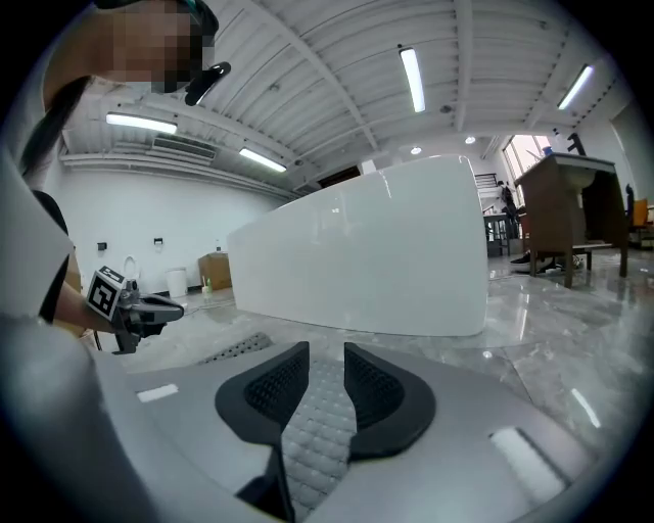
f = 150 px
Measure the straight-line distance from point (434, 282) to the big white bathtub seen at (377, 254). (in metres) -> It comes to 0.189 m.
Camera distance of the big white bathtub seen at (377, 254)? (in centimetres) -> The depth is 47.2 cm.
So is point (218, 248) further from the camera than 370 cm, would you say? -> no
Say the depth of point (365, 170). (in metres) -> 3.607 m or so.
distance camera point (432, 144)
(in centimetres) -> 245.1 cm, roughly.
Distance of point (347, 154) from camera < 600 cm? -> yes
